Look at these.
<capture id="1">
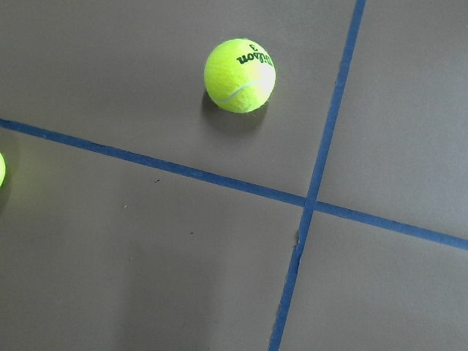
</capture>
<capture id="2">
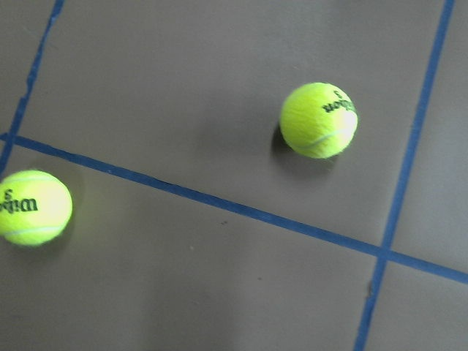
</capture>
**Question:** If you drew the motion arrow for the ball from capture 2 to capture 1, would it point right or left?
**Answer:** Left

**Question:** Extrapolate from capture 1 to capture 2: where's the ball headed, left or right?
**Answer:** Right

